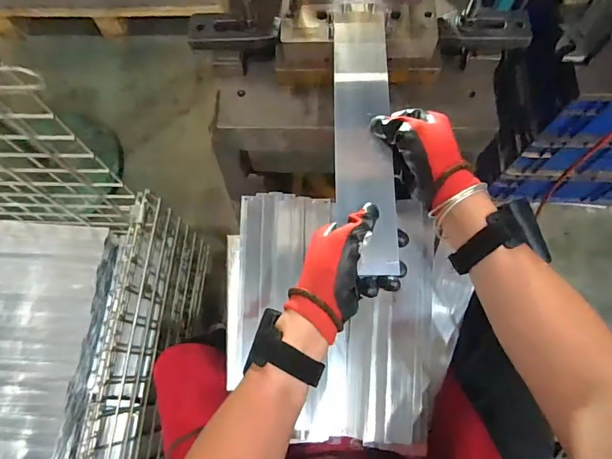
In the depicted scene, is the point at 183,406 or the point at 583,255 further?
the point at 583,255

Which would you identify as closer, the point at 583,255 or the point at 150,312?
the point at 150,312

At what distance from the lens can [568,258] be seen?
1203 millimetres

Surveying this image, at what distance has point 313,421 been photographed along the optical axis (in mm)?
565

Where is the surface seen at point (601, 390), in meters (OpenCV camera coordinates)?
(0.216, 0.118, 0.314)

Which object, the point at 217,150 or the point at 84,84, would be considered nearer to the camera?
the point at 217,150

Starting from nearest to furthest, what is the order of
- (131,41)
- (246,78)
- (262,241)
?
(246,78) < (262,241) < (131,41)

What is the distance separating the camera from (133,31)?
4.522ft

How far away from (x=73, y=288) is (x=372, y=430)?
34.82 inches

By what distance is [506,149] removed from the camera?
1.082 meters

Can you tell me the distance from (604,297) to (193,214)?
3.967 ft

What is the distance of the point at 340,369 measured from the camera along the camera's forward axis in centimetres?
59.6

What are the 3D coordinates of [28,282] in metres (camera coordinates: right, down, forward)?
(-0.652, 0.126, 1.009)

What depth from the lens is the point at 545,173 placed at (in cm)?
103.1

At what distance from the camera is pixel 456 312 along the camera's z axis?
598 millimetres

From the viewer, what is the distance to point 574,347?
0.333m

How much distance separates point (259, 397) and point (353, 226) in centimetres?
17.2

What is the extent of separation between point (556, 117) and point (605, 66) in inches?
6.52

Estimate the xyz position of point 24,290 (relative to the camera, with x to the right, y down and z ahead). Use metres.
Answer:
(-0.659, 0.143, 1.004)

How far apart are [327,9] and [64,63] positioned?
1.236 m

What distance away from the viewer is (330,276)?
385mm

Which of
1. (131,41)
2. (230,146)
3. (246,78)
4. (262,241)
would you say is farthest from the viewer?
(131,41)

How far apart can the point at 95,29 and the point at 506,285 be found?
149.7 cm
